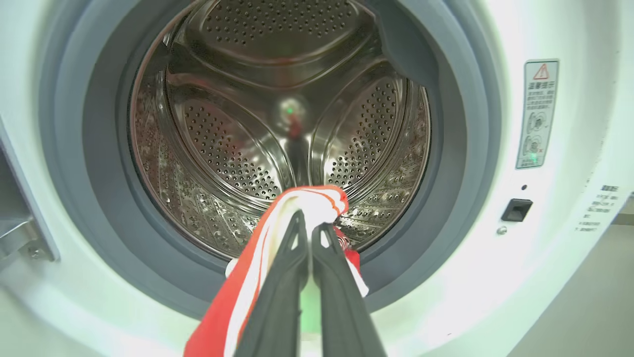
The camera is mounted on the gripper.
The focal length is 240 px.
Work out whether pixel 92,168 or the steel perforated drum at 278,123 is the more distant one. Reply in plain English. In terms of distance to the camera, between pixel 92,168 and the steel perforated drum at 278,123 the larger belongs to the steel perforated drum at 278,123.
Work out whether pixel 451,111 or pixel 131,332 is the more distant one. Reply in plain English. In terms of distance to the camera, between pixel 451,111 and pixel 131,332 the larger belongs to pixel 131,332.
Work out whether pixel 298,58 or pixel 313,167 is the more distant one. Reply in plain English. In terms of distance to the camera, between pixel 298,58 and pixel 313,167 the larger belongs to pixel 313,167.
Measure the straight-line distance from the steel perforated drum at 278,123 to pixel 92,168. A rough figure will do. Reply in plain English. From the steel perforated drum at 278,123 to pixel 92,168 it is 30 cm.
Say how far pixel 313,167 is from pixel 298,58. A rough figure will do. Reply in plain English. Measured in 3D, the distance from pixel 313,167 to pixel 298,58 is 20 cm.
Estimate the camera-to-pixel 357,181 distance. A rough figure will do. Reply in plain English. Pixel 357,181 sits 52 cm from the camera.
